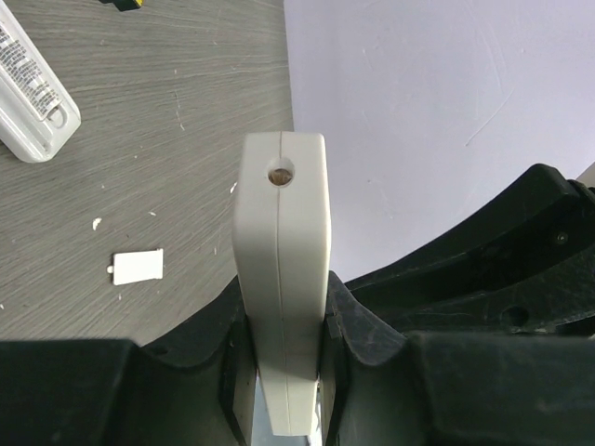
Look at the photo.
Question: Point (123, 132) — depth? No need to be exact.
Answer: 0.31 m

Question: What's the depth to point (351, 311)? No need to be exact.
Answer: 0.10 m

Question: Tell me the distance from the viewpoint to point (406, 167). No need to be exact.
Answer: 0.75 m

